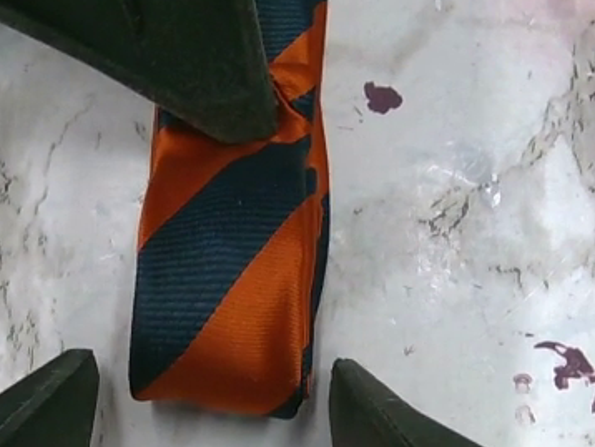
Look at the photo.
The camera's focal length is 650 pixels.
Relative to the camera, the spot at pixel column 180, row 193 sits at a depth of 13.5 centimetres.
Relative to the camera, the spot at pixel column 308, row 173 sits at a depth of 13.9 centimetres.
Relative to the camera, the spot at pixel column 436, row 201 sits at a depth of 16.3 centimetres.
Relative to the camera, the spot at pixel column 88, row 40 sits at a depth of 12.8 centimetres.
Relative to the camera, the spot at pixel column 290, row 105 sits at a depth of 15.2 centimetres.
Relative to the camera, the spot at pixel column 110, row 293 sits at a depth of 15.3 centimetres.
